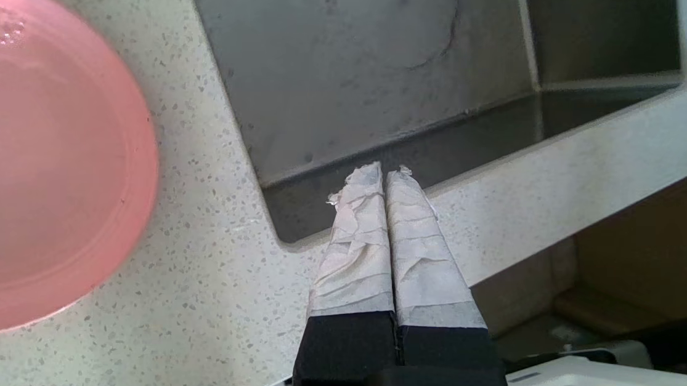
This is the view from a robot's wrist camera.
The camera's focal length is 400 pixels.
what's the real distance the pink plate near [32, 167] to the sink near [377, 62]
[A] 0.869 meters
[B] 0.204 meters
[C] 0.421 meters
Answer: C
Tell me if the sink near [377, 62] is nearer to the camera than 1 meter.
[A] Yes
[B] No
Answer: A
So is the pink plate near [32, 167] further from the camera than 0.6 meters, would you say?
[A] No
[B] Yes
Answer: A
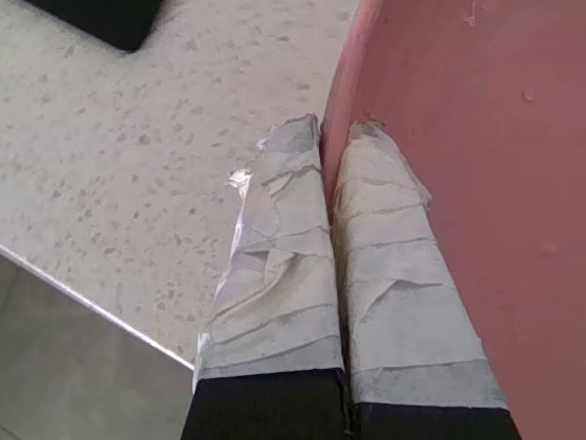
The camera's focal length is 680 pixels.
what's the real distance the point at [163, 72] to the point at [104, 397]
[A] 0.986 meters
[B] 2.092 meters
Answer: A
Tell me if the point at [163, 72] is nearer to the camera than 0.6 meters.
[A] No
[B] Yes
Answer: B
So is the point at [14, 277] further from the camera than 2.4 meters, would you say?
[A] No
[B] Yes
Answer: A
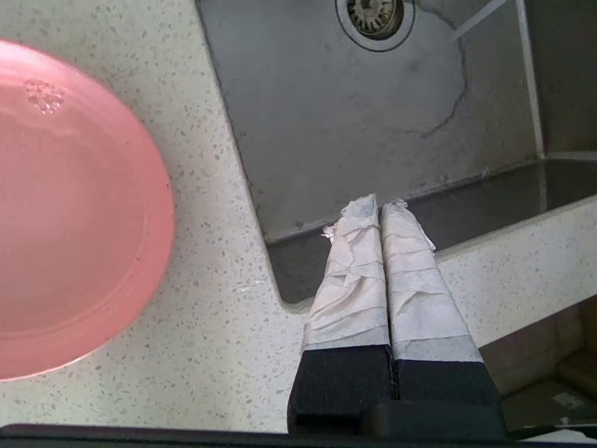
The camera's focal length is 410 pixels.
what's the real distance the point at [421, 149] to the pink plate near [31, 205]
[A] 0.471 meters
[B] 0.241 meters
Answer: A
Tell me if the point at [421, 149] is nearer to the camera than 0.3 meters.
[A] No
[B] Yes
Answer: A
So is the pink plate near [31, 205] further from the camera than 0.2 meters, would you say?
[A] No
[B] Yes
Answer: B
